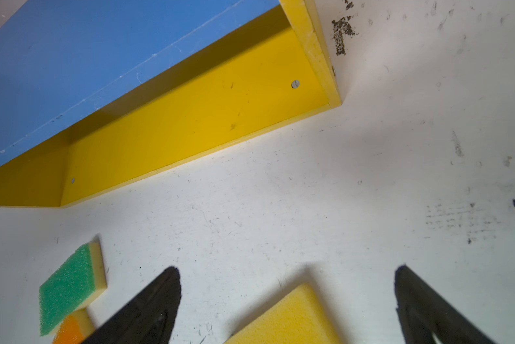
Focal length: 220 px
Swinging the camera left or right: which one points it more away from the green-topped sponge at column 77, row 283?
[A] left
[B] right
[B]

If the yellow sponge at column 294, row 326 were shoved sideways into the orange-topped sponge at column 77, row 328, which side of the yellow sponge at column 294, row 326 would take the hit, left or right, as the camera sees it?
[A] left
[B] right
[A]

If the arm slides the green-topped sponge at column 77, row 283 to the left in the image, does that move it away from or toward the yellow sponge at column 294, row 326?
[A] toward
[B] away from
[B]

If the orange-topped sponge at column 77, row 328 is the target, is a rightward correction in the camera view the wrong move?
[A] yes
[B] no
[A]

Does the yellow sponge at column 294, row 326 fail to be nearer the camera than the green-topped sponge at column 77, row 283?
[A] no
[B] yes
[A]

